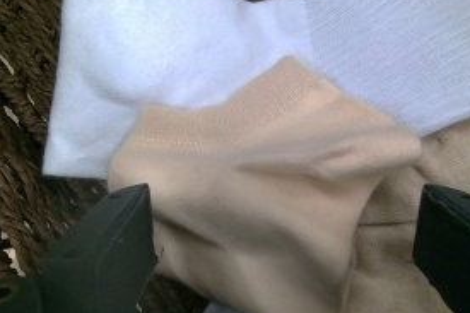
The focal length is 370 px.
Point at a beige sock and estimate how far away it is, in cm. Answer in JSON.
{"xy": [262, 166], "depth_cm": 11.0}
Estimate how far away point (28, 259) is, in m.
0.110
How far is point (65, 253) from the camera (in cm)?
6.7
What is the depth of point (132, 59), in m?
0.138
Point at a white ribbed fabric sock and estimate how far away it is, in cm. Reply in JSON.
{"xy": [436, 47], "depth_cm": 11.4}
